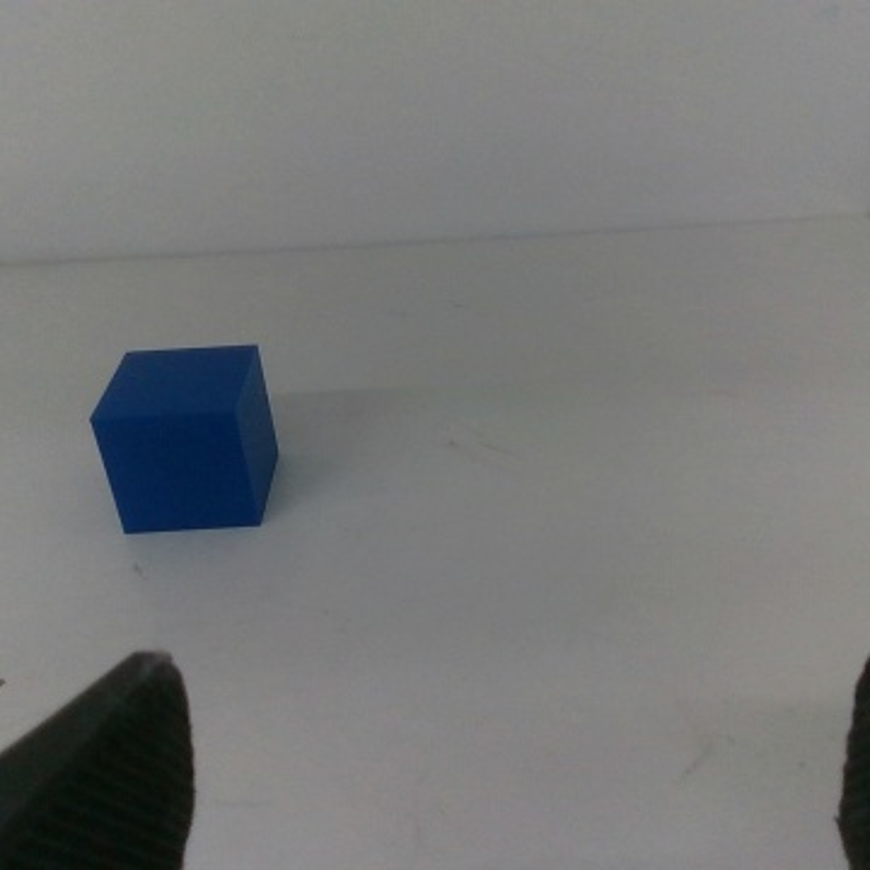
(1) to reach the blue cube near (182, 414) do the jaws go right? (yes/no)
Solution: No
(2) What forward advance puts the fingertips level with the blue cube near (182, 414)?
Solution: 26.0 cm
